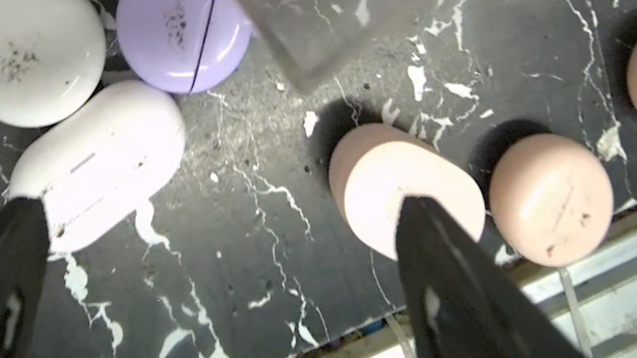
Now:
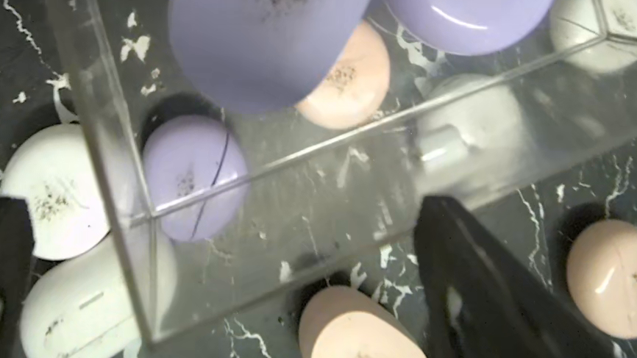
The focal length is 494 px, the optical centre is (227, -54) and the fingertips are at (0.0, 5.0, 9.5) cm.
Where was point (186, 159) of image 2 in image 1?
out of view
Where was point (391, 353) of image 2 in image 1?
[435, 184]
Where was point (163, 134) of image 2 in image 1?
out of view
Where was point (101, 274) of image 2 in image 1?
[92, 131]
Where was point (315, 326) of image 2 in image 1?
[347, 164]
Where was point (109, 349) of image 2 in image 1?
[114, 213]
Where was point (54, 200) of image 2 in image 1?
[22, 57]
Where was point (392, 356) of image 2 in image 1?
[437, 187]
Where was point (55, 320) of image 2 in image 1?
[44, 189]
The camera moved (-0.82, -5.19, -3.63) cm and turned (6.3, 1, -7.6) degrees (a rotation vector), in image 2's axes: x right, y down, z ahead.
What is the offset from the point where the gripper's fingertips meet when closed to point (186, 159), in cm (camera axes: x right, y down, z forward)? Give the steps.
In image 1: out of view, so can't triangulate
Depth ≈ 20.9 cm
Right of the camera ≈ -1.7 cm
Down from the camera ≈ 8.5 cm
From the fingertips = (right, down, depth) − fingertips = (-1.7, 8.5, 20.9) − (0.0, 5.0, 9.5) = (-1.7, 3.5, 11.4) cm
Between the fingers? no
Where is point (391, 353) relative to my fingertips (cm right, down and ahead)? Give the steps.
In image 1: (435, 184)
Lens distortion: small, but non-square pixels can throw off triangulation
Depth ≈ 21.3 cm
Right of the camera ≈ 7.1 cm
Down from the camera ≈ 16.5 cm
From the fingertips = (right, down, depth) − fingertips = (7.1, 16.5, 21.3) − (0.0, 5.0, 9.5) = (7.1, 11.5, 11.8) cm
Between the fingers? no
